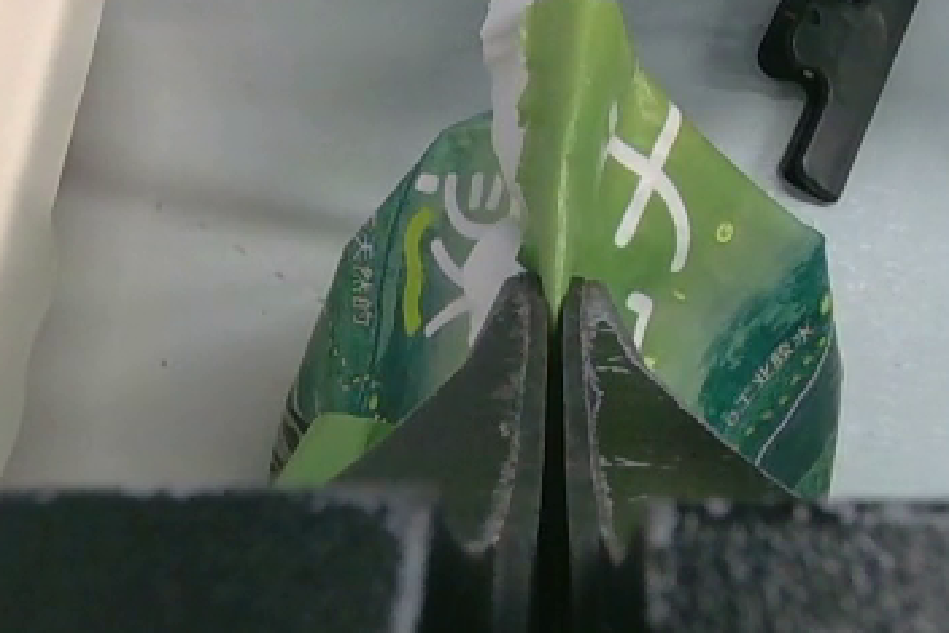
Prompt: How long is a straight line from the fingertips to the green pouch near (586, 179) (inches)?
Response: about 0.9 in

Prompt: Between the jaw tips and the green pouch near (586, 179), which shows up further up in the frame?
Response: the green pouch near (586, 179)

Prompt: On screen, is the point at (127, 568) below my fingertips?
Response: yes

